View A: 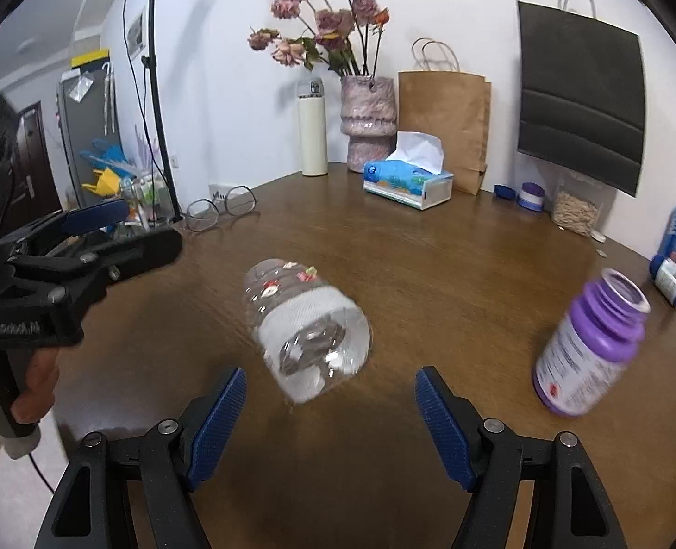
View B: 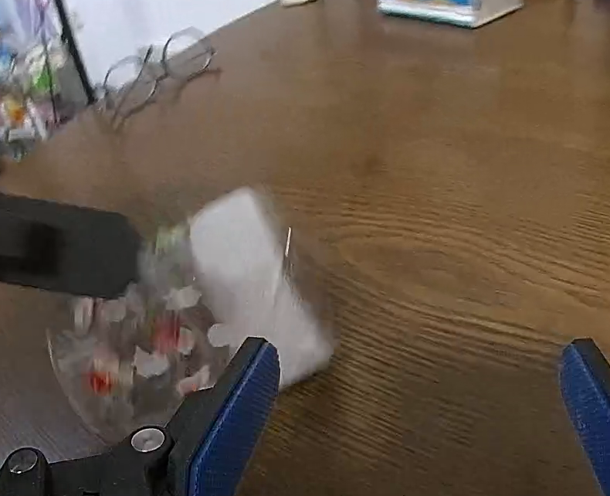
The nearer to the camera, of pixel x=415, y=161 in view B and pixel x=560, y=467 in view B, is pixel x=560, y=467 in view B.
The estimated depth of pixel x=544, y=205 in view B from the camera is 8.5 in.
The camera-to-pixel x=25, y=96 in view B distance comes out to 60.7 in.
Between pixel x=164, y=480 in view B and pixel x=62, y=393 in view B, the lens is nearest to pixel x=164, y=480 in view B.
